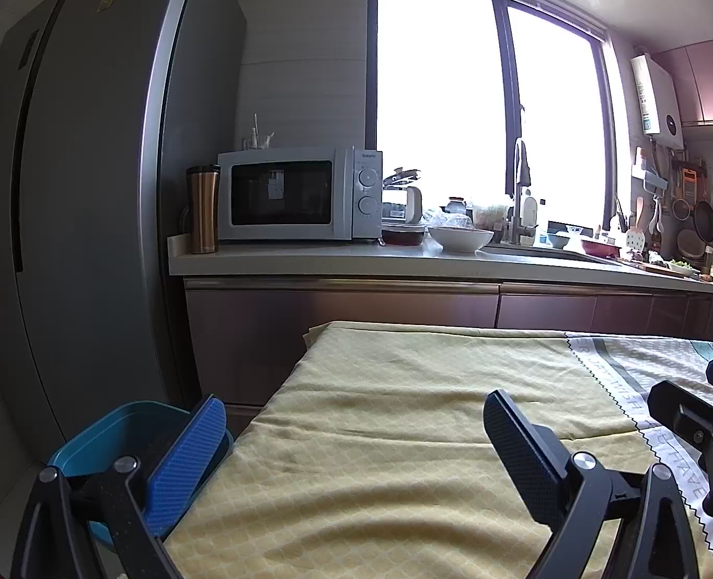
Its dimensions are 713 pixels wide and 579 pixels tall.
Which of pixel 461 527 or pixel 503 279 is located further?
pixel 503 279

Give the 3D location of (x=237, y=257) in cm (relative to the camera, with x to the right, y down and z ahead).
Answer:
(-24.3, -6.6, 62.7)

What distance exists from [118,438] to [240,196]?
66.2cm

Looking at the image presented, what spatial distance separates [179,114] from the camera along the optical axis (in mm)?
602

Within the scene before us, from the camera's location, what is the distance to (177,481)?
6.7 cm

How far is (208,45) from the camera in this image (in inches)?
25.92

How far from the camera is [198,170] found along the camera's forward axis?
2.016 ft

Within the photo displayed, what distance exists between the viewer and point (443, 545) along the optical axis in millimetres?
138

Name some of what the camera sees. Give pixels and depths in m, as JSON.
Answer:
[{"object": "blue trash bin", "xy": [105, 436], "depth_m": 0.269}]

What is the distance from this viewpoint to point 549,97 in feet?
3.92

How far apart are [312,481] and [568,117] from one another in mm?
1841

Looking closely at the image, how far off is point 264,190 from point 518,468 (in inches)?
32.61

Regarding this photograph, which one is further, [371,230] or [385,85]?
[385,85]

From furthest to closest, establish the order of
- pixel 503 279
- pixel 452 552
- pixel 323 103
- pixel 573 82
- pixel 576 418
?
pixel 573 82 → pixel 323 103 → pixel 503 279 → pixel 576 418 → pixel 452 552

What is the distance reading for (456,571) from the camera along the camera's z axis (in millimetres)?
118

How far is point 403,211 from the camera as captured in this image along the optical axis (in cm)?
109.6

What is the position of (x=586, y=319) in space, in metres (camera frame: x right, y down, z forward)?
(0.626, 0.074, 0.715)

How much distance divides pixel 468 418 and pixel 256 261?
0.51m
